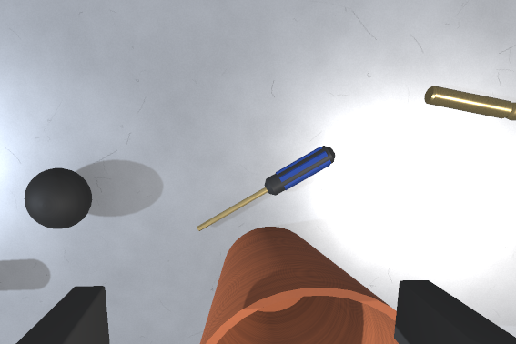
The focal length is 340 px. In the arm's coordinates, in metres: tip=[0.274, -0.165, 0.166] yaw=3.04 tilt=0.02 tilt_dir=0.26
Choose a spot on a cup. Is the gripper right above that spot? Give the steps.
Cup: at (299, 338)
Spot straight below the gripper: (235, 208)
Offset right in the image ~ 0.038 m
Offset up in the image ~ -0.074 m
Image right, in the arm's axes = (cos(yaw), sin(yaw)) = (cos(3.04), sin(3.04)) = (-0.995, 0.101)
Image up, in the arm's axes = (-sin(yaw), cos(yaw)) = (-0.101, -0.995)
Move = offset right * image right + offset up * image up = 0.038 * (-0.995, 0.101) + (-0.074) * (-0.101, -0.995) = (-0.030, 0.077) m
Target = tip + move = (0.274, -0.165) + (-0.030, 0.077) = (0.244, -0.088) m
Distance to move = sqrt((-0.030)**2 + 0.077**2) = 0.083 m
Lined up (within 0.02 m)? 0.083 >= 0.02, so no
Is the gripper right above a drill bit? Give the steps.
Drill bit: at (470, 103)
Spot straight below the gripper: (235, 208)
Offset right in the image ~ 0.139 m
Offset up in the image ~ 0.064 m
Image right, in the arm's axes = (cos(yaw), sin(yaw)) = (cos(3.04), sin(3.04)) = (-0.995, 0.101)
Image up, in the arm's axes = (-sin(yaw), cos(yaw)) = (-0.101, -0.995)
Move = offset right * image right + offset up * image up = 0.139 * (-0.995, 0.101) + 0.064 * (-0.101, -0.995) = (-0.145, -0.050) m
Target = tip + move = (0.274, -0.165) + (-0.145, -0.050) = (0.129, -0.215) m
Distance to move = sqrt((-0.145)**2 + (-0.050)**2) = 0.153 m
Lined up (within 0.02 m)? 0.153 >= 0.02, so no
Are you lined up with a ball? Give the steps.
Ball: at (57, 198)
Spot straight below the gripper: (235, 208)
Offset right in the image ~ -0.099 m
Offset up in the image ~ 0.015 m
Image right, in the arm's axes = (cos(yaw), sin(yaw)) = (cos(3.04), sin(3.04)) = (-0.995, 0.101)
Image up, in the arm's axes = (-sin(yaw), cos(yaw)) = (-0.101, -0.995)
Move = offset right * image right + offset up * image up = -0.099 * (-0.995, 0.101) + 0.015 * (-0.101, -0.995) = (0.097, -0.025) m
Target = tip + move = (0.274, -0.165) + (0.097, -0.025) = (0.371, -0.190) m
Distance to move = sqrt(0.097**2 + (-0.025)**2) = 0.100 m
Lined up (within 0.02 m)? 0.100 >= 0.02, so no
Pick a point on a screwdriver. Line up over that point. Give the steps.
Screwdriver: at (284, 178)
Spot straight below the gripper: (235, 208)
Offset right in the image ~ 0.029 m
Offset up in the image ~ 0.021 m
Image right, in the arm's axes = (cos(yaw), sin(yaw)) = (cos(3.04), sin(3.04)) = (-0.995, 0.101)
Image up, in the arm's axes = (-sin(yaw), cos(yaw)) = (-0.101, -0.995)
Move = offset right * image right + offset up * image up = 0.029 * (-0.995, 0.101) + 0.021 * (-0.101, -0.995) = (-0.031, -0.018) m
Target = tip + move = (0.274, -0.165) + (-0.031, -0.018) = (0.243, -0.183) m
Distance to move = sqrt((-0.031)**2 + (-0.018)**2) = 0.036 m
Lined up to begin with (within 0.02 m)? 0.036 >= 0.02, so no
